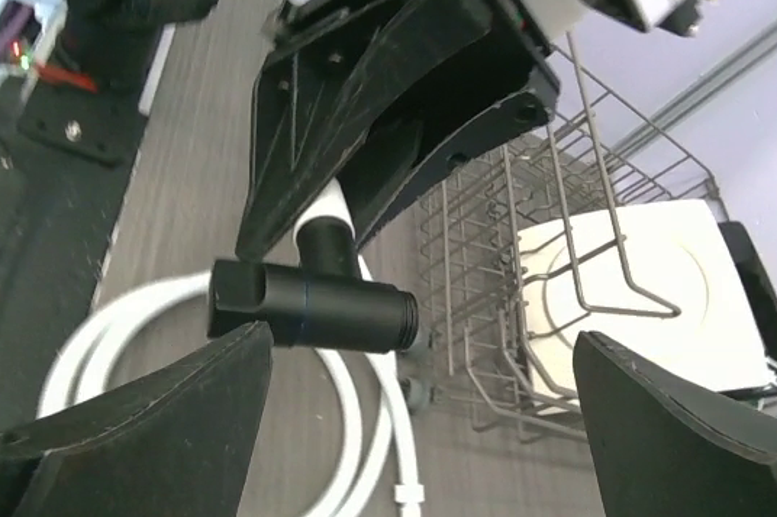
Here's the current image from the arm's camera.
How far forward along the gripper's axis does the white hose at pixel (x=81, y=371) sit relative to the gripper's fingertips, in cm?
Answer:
~9.7cm.
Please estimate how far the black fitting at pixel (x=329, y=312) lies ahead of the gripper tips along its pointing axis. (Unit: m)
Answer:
~0.017m.
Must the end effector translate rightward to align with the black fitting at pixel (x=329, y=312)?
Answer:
No.
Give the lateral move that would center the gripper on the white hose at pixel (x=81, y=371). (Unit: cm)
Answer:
Left by 21.5cm.
